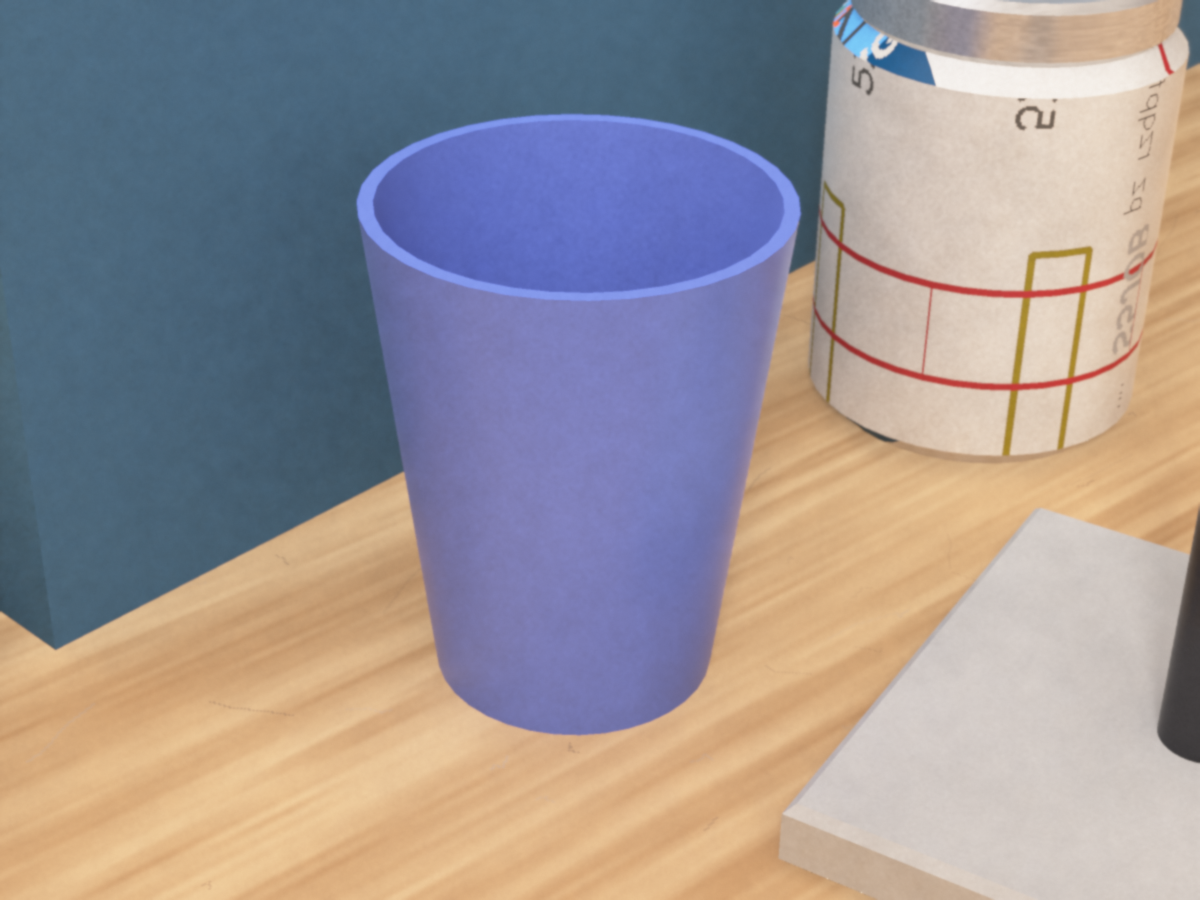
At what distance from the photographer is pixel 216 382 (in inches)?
18.40

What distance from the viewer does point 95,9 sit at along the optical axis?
1.339 ft

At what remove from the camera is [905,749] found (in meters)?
0.41

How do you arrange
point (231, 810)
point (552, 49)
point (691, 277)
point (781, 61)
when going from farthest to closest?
point (781, 61) > point (552, 49) > point (691, 277) > point (231, 810)

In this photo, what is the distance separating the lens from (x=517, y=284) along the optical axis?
1.492ft

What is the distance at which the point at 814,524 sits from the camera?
0.51m

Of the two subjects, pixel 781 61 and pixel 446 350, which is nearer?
pixel 446 350

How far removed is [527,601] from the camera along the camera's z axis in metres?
0.42

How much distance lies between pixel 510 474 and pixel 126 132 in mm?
105

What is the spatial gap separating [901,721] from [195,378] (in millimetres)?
167

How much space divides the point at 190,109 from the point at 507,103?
0.309 feet

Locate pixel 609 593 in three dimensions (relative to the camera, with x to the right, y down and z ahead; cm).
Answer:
(0.2, 2.8, 41.6)

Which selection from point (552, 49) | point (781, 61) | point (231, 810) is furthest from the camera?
point (781, 61)

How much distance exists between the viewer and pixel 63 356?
43.3cm

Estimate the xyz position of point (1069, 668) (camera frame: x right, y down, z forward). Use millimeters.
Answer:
(96, 44, 436)

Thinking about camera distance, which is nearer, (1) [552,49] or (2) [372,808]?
(2) [372,808]

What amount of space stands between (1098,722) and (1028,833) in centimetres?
3.8

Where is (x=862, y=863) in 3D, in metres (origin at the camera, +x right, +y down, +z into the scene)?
(0.048, 0.076, 0.394)

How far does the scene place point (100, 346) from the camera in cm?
43.9

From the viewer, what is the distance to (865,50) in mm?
496

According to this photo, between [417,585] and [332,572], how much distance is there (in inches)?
0.80

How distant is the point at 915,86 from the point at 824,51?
11.2cm

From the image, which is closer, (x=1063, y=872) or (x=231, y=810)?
(x=1063, y=872)
